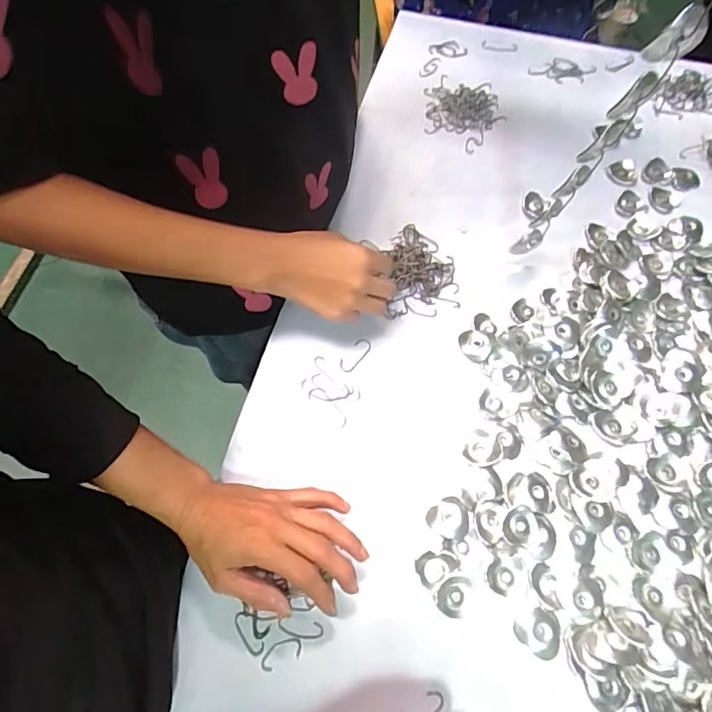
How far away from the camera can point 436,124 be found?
0.661 metres

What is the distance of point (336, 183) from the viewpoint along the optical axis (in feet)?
1.740

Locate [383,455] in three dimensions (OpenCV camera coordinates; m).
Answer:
(0.025, 0.091, 0.453)

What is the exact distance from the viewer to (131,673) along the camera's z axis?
32.7cm

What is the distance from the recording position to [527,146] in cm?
63.9

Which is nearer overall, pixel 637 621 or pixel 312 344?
pixel 637 621

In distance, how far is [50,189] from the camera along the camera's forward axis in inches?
12.59

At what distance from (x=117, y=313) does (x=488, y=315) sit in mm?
1288

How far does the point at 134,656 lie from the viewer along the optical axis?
0.334 meters

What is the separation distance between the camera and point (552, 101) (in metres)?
0.692

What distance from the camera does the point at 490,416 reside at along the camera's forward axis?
0.467 meters

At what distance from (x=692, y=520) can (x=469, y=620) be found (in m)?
0.216

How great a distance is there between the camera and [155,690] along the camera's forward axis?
0.345 meters

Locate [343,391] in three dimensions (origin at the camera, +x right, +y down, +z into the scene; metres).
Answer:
(-0.012, 0.034, 0.481)

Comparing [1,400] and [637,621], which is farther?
[637,621]

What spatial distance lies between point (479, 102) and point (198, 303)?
47.8 centimetres

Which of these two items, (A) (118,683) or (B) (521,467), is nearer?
(A) (118,683)

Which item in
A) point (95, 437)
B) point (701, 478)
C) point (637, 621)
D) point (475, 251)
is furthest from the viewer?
point (475, 251)

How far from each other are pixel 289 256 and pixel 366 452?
0.621 ft

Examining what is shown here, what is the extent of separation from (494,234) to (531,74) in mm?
315

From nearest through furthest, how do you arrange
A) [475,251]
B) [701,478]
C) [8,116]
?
[8,116] < [701,478] < [475,251]

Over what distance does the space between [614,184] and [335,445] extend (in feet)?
1.564

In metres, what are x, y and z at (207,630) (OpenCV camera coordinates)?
(-0.116, 0.214, 0.385)
